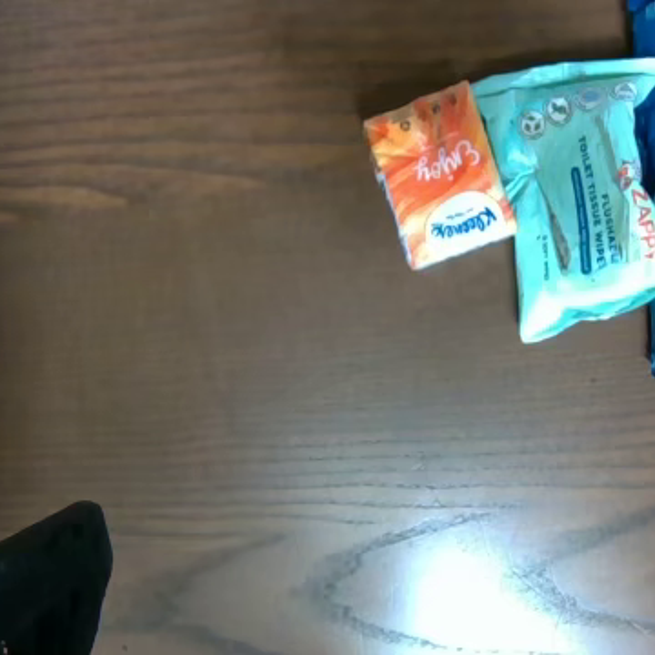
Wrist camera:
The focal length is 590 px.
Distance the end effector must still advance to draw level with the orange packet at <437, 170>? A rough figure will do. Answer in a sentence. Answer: Counting only the direction the gripper points, the orange packet at <437, 170> is ahead of the jaw tips by 204 mm.
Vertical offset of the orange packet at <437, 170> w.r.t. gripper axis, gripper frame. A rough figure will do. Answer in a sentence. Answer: The vertical component of the orange packet at <437, 170>'s offset from the gripper axis, in the wrist image, is 19 mm up.
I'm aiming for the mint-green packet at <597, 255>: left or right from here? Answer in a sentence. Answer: With respect to the fingers, the mint-green packet at <597, 255> is located on the right.
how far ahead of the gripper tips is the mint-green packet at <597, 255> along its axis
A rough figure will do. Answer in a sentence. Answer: Looking down the gripper's axis, the fingertips are behind the mint-green packet at <597, 255> by 175 mm.
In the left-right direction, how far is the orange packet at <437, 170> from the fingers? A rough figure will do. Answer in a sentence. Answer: Relative to the jaws, the side-to-side position of the orange packet at <437, 170> is 23 mm to the right.
